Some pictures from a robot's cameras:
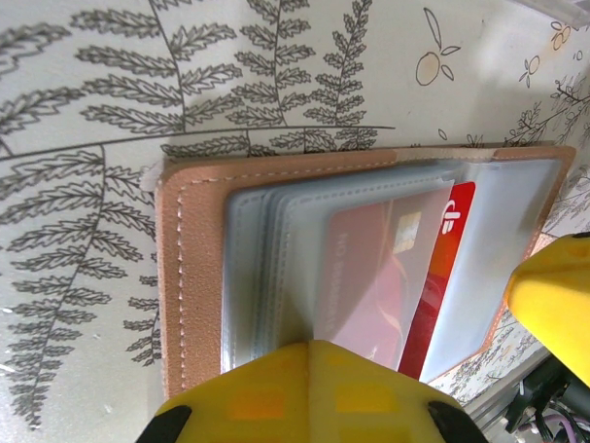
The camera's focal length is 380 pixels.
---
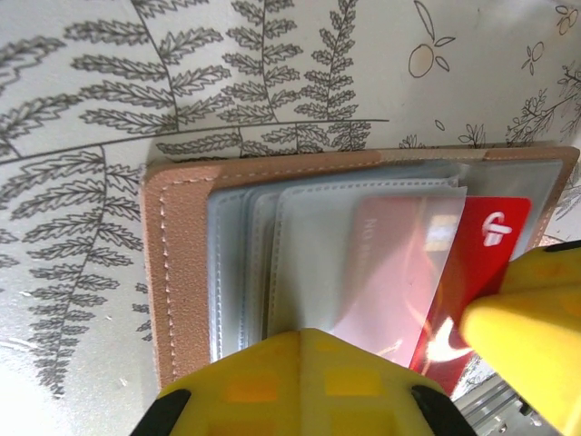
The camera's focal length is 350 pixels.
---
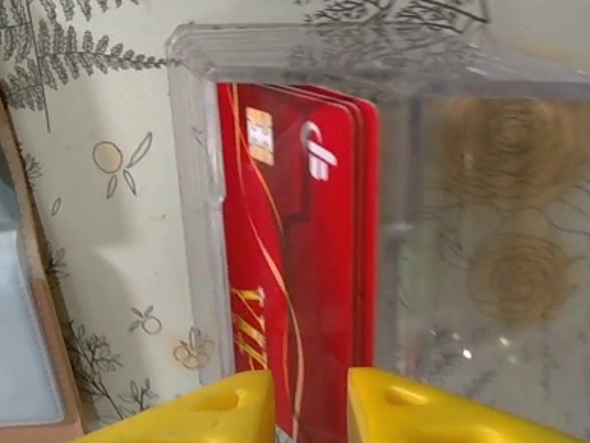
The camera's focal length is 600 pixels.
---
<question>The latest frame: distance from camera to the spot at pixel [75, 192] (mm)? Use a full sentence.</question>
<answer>From the lens, the spot at pixel [75, 192] is about 160mm away.</answer>
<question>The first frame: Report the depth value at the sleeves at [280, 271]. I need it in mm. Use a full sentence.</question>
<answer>From where the picture was taken, the sleeves at [280, 271] are about 78mm away.</answer>
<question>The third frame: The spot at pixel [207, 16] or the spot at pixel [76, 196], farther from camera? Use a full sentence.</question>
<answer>Between the spot at pixel [76, 196] and the spot at pixel [207, 16], the one that lies farther from the camera is the spot at pixel [76, 196].</answer>
